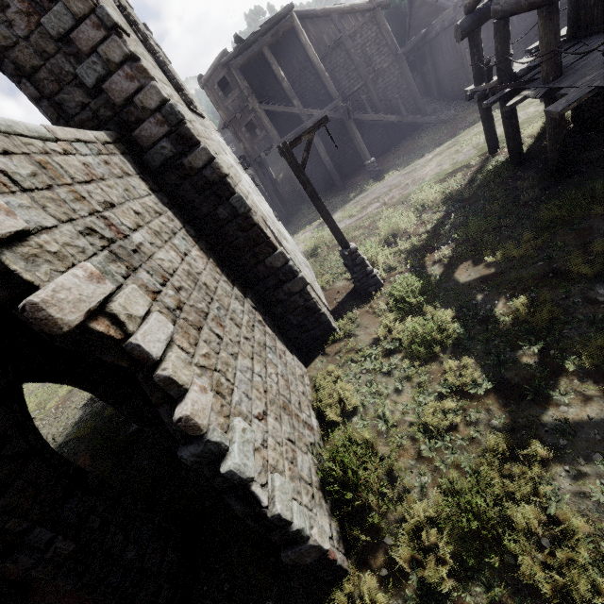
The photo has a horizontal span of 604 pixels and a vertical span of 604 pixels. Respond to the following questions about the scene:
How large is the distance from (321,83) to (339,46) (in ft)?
7.65

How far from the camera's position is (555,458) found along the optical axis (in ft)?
14.5

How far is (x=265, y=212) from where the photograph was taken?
9.73 m

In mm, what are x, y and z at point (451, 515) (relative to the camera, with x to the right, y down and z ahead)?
(2262, 3232, 4566)

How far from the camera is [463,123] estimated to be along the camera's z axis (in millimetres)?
18672

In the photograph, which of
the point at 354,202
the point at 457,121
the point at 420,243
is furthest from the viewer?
the point at 457,121

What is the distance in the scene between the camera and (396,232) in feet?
39.5

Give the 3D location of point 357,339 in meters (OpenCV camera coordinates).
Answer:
(1.56, 1.06, 8.55)

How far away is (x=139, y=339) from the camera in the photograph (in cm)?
316

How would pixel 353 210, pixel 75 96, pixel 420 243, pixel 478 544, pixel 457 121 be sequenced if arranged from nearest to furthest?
1. pixel 478 544
2. pixel 75 96
3. pixel 420 243
4. pixel 353 210
5. pixel 457 121

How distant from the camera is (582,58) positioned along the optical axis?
311 inches

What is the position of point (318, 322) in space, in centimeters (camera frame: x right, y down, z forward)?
(47, 58, 868)

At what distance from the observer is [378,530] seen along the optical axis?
15.8 feet

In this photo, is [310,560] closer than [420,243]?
Yes

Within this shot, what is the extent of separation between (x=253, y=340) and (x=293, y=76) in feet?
72.1

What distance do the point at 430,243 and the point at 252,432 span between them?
9.24m

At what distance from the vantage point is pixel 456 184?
43.0 feet

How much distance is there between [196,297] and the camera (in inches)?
201

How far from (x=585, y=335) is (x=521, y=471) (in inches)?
110

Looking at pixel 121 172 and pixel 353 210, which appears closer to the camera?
pixel 121 172

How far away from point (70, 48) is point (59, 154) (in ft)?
10.8

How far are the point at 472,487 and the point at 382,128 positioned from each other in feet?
78.8

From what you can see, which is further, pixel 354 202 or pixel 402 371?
pixel 354 202
